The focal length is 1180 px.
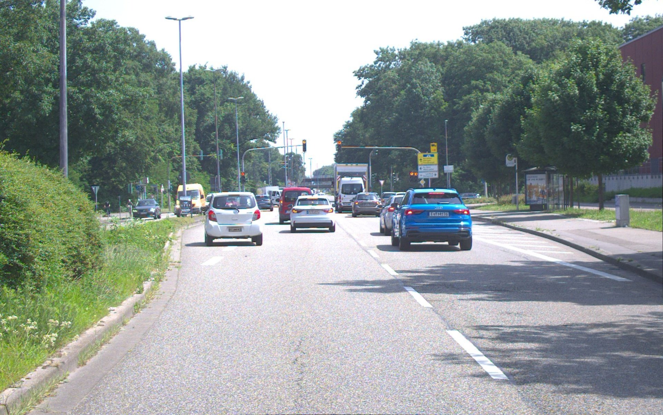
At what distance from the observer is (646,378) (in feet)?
31.9

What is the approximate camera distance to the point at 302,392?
29.1 ft

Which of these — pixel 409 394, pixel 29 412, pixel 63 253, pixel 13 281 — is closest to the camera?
pixel 29 412

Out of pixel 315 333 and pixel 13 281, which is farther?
pixel 315 333

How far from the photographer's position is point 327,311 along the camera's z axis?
48.9 feet

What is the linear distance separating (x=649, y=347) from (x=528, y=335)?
1.44 meters

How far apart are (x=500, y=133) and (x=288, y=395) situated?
2476 inches

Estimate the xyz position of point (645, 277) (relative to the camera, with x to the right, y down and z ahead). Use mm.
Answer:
(5701, 1319, 21307)

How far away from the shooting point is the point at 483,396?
8.74 m

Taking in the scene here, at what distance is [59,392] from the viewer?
863 centimetres

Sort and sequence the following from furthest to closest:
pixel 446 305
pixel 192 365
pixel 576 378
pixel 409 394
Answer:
1. pixel 446 305
2. pixel 192 365
3. pixel 576 378
4. pixel 409 394

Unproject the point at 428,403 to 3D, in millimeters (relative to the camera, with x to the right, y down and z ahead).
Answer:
(704, 1414, 8431)

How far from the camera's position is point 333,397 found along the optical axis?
8682 millimetres

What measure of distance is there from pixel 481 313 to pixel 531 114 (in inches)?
2186

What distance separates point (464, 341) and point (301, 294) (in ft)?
18.6

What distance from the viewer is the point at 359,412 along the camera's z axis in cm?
811

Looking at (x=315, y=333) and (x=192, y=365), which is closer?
(x=192, y=365)

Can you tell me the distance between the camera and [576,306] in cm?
1575

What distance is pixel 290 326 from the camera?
13.2 meters

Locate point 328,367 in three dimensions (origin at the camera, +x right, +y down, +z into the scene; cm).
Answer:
(-1, 138, 1003)

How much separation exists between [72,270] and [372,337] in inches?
132

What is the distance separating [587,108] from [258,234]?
2525 centimetres

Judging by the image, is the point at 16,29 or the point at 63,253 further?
the point at 16,29
